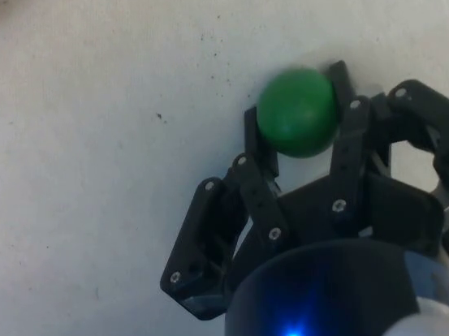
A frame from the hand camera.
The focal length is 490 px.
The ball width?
1.5 inches.
